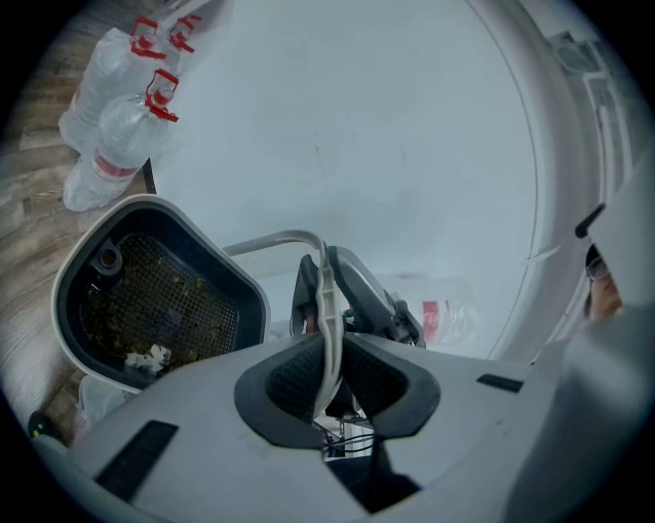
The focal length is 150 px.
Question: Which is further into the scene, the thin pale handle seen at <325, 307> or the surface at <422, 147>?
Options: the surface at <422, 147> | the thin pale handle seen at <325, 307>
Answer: the surface at <422, 147>

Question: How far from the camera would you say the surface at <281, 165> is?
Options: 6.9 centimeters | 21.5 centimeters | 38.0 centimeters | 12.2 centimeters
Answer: 38.0 centimeters

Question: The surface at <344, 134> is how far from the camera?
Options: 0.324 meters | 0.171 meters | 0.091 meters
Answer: 0.324 meters

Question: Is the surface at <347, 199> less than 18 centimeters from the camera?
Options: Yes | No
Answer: No

